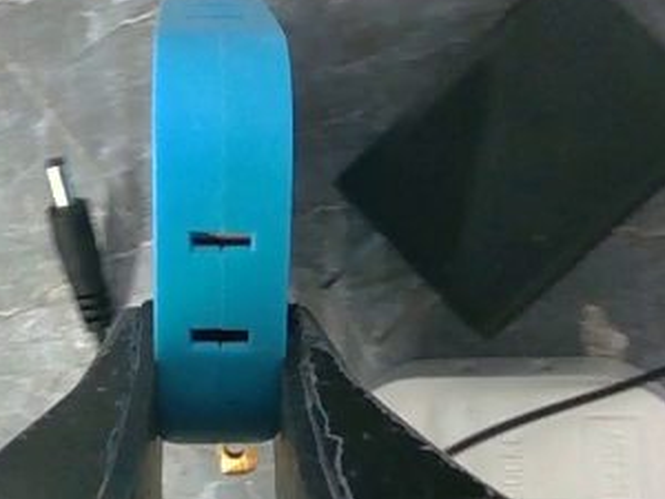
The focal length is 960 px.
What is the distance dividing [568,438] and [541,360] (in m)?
0.020

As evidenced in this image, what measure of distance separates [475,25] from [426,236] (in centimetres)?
4.3

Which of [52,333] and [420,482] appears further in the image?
[52,333]

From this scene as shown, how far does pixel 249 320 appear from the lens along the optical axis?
0.116 metres

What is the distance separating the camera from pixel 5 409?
0.194 metres

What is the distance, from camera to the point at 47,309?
19.0 cm

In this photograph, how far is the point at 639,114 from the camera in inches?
5.51

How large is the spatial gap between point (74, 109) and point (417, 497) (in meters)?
0.129

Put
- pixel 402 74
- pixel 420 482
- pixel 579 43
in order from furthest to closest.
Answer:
pixel 402 74 > pixel 579 43 > pixel 420 482

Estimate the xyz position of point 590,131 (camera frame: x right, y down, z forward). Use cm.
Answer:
(3.7, -1.7, 14.1)

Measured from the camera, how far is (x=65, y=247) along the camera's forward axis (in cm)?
17.5

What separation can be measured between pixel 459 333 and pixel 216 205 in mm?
74

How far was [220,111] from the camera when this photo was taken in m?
0.110

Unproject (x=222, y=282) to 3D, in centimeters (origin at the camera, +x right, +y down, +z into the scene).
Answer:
(-1.3, 0.4, 11.4)

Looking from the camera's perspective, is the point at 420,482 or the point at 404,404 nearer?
the point at 420,482

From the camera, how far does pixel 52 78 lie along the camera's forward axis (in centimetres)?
18.5

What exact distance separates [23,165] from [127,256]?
29 mm

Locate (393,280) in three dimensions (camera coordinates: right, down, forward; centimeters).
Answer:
(1.0, 0.5, 17.4)

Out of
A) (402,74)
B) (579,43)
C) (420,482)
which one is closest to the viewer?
(420,482)

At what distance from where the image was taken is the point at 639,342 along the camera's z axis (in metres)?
0.168

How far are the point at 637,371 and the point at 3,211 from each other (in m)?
0.123

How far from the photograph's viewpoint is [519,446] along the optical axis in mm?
152
